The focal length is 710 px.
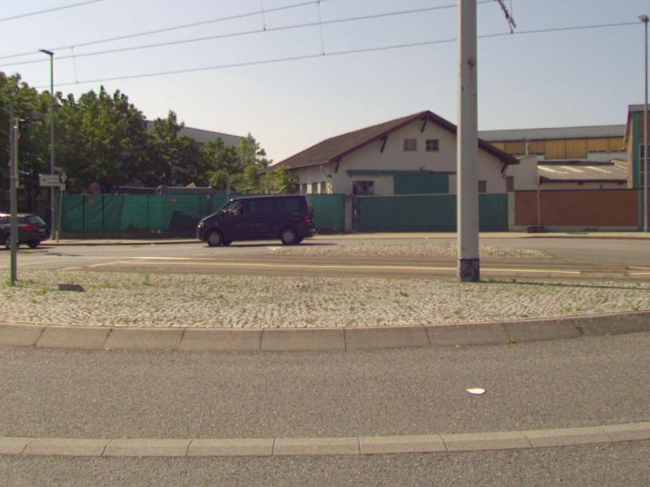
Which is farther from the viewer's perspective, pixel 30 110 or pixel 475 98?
pixel 30 110

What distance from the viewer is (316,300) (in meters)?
8.87

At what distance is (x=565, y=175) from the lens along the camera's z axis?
184ft

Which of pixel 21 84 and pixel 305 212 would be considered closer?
pixel 305 212

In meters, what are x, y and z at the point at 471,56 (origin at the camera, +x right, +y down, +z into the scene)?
(2.45, -3.06, 11.77)

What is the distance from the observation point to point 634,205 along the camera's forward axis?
31.8 meters

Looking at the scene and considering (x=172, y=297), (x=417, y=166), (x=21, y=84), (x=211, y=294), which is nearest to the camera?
(x=172, y=297)

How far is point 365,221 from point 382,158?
10.7 m

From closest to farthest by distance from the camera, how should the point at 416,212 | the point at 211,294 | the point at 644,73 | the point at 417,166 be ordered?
the point at 211,294, the point at 644,73, the point at 416,212, the point at 417,166

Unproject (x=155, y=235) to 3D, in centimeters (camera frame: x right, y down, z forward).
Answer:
(-824, -40, 3426)

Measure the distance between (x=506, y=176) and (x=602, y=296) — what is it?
46.7 metres

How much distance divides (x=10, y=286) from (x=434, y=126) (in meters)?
39.5

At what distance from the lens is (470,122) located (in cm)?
1179

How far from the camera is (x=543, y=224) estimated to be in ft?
109

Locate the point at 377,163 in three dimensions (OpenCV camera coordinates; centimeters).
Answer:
(343, -520, 4665)

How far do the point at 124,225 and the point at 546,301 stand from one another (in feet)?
95.5

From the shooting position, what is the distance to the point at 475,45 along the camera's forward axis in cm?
1181

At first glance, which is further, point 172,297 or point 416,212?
point 416,212

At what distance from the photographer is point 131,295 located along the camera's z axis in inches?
381

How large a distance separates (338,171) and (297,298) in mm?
37251

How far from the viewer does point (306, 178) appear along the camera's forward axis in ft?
168

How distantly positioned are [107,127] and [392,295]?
50.1m

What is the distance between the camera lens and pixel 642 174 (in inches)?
1311
